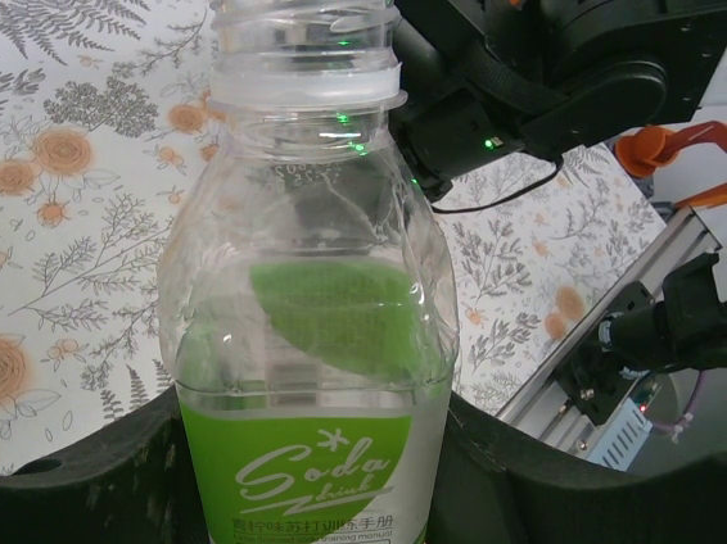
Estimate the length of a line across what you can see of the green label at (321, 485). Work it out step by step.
Physical span ≈ 3.7 cm
Opposite edges: (198, 481), (391, 488)
Span in the image = √((391 − 198)² + (488 − 481)²) = 193 px
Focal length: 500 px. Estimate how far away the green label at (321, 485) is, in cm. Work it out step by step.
Depth = focal length × physical span ÷ span in the image = 500 × 3.7 ÷ 193 = 9.6 cm
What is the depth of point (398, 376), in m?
0.084
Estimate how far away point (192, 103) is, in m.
0.441
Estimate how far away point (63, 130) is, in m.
0.388
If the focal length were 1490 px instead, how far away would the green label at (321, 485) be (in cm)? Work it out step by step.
Depth = focal length × physical span ÷ span in the image = 1490 × 3.7 ÷ 193 = 28.6 cm
